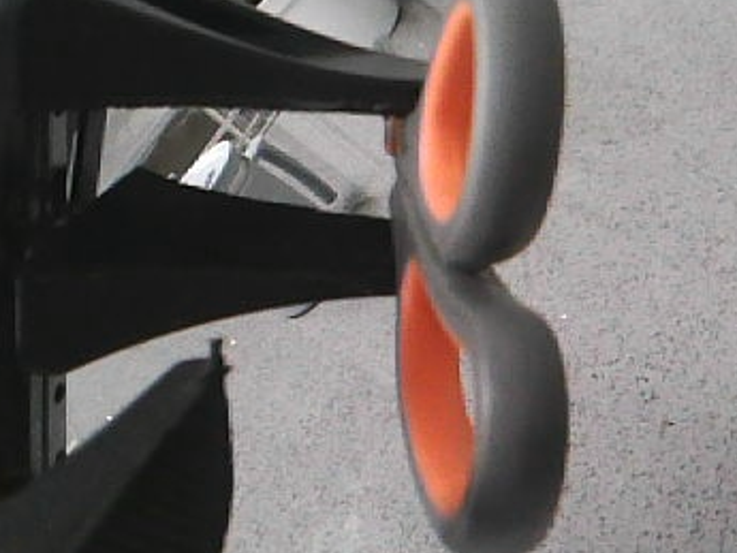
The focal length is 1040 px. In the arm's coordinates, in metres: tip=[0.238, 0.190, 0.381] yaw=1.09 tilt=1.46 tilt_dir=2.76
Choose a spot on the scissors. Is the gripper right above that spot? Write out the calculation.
Scissors: pixel (477, 148)
Where the gripper would land: (526, 421)
Gap right in the image ≈ 0.011 m (measured in the arm's xy plane; from this camera angle, the point appears left of the landing spot)
Gap up in the image ≈ 0.024 m
Image right, in the arm's axes = (cos(yaw), sin(yaw)) = (cos(1.09), sin(1.09)) = (0.462, 0.887)
Image up, in the arm's axes = (-sin(yaw), cos(yaw)) = (-0.887, 0.462)
Move = gap right × image right + gap up × image up = 0.011 × (0.462, 0.887) + 0.024 × (-0.887, 0.462) = (-0.016, 0.021) m
Goal = tip + move = (0.238, 0.190) + (-0.016, 0.021) = (0.222, 0.211) m
Length of the move = √((-0.016)² + 0.021²) = 0.026 m
Lined up (within 0.02 m)? 0.026 ≥ 0.02, so no
